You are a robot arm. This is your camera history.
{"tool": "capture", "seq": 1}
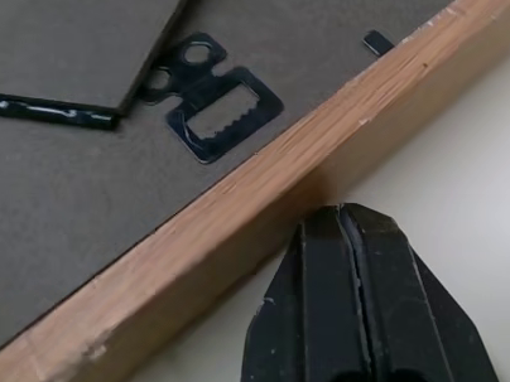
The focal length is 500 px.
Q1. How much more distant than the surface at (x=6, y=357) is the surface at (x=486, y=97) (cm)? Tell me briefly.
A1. About 4.0 centimeters further away.

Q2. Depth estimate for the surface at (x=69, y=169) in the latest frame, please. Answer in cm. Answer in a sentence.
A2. That's 9.7 centimeters.

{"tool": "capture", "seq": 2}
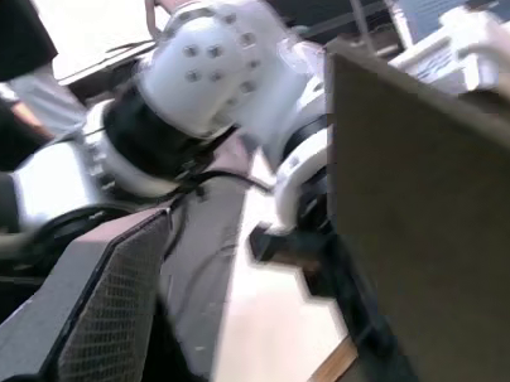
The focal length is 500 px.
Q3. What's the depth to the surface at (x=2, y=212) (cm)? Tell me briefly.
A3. Looks like 28.8 centimeters.

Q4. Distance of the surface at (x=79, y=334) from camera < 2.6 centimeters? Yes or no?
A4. no

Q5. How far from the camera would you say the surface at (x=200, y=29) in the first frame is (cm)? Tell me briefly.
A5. Maybe 11.2 centimeters.

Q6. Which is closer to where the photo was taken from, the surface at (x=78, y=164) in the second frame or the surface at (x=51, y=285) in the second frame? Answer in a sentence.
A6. The nearer one is the surface at (x=51, y=285) in the second frame.

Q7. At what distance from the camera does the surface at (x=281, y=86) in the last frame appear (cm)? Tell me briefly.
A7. Somewhere near 23.9 centimeters.

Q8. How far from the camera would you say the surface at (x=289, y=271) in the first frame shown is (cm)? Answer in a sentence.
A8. That's 7.3 centimeters.

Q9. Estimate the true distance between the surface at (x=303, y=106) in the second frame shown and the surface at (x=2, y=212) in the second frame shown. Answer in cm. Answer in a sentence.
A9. They're about 18.2 centimeters apart.

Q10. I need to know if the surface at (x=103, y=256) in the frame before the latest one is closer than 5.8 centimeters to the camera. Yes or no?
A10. no

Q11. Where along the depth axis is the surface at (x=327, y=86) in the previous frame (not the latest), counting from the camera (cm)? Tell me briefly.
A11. About 9.8 centimeters from the camera.

